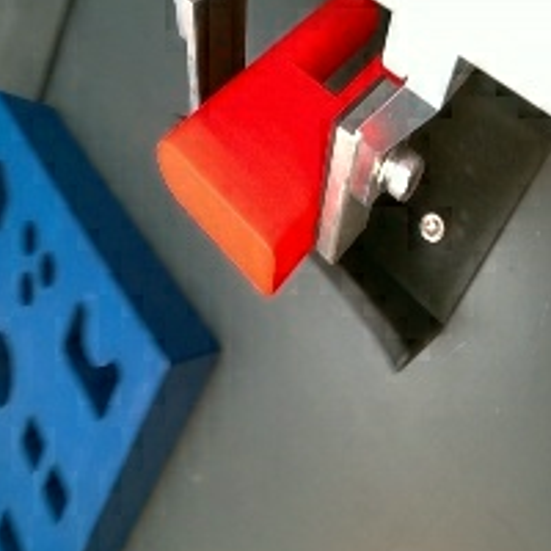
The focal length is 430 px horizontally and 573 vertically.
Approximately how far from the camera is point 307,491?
0.795ft

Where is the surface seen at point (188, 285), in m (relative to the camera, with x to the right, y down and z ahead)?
(-0.057, 0.005, 0.280)

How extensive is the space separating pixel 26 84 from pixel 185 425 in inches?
9.89

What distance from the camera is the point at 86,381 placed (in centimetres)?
26.3

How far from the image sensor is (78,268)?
258mm

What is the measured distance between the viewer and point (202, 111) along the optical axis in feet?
0.466

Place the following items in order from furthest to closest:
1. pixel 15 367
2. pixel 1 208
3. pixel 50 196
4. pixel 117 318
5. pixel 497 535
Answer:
1. pixel 1 208
2. pixel 15 367
3. pixel 50 196
4. pixel 117 318
5. pixel 497 535

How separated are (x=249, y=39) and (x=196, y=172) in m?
0.147

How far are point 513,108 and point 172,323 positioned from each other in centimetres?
18.8

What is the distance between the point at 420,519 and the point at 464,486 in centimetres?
2.5

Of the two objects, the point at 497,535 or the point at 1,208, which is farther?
the point at 1,208

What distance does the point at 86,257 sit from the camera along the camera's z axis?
0.254 metres

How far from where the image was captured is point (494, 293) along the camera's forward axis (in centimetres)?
19.6

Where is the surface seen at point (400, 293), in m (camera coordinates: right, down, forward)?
(0.055, 0.006, 0.195)

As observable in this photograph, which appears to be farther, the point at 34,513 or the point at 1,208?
the point at 1,208

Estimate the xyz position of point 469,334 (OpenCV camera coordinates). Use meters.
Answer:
(0.087, 0.020, 0.201)

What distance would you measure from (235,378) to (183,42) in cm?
16.9

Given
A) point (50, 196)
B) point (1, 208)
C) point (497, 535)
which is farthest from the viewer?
point (1, 208)

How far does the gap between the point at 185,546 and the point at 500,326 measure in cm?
21.6

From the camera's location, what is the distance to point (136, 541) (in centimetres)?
30.8

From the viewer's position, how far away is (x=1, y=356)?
1.068 feet

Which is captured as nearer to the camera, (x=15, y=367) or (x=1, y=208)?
(x=15, y=367)

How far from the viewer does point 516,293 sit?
19.2 cm
